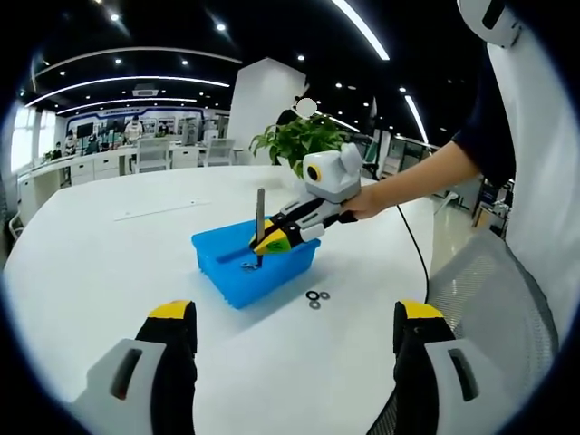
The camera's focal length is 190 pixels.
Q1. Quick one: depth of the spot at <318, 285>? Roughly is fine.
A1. 28 centimeters

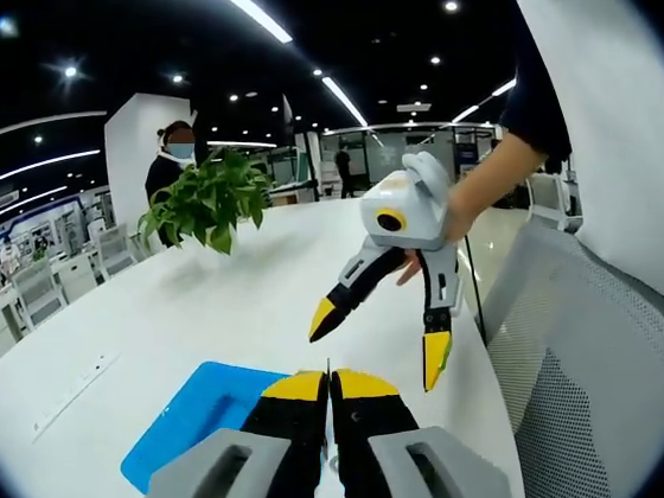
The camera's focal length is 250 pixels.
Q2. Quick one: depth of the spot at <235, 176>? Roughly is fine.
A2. 60 centimeters

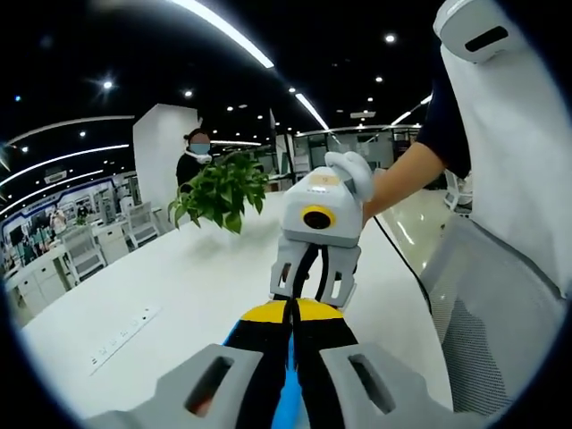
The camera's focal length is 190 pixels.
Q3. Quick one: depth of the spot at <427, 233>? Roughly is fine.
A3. 228 centimeters

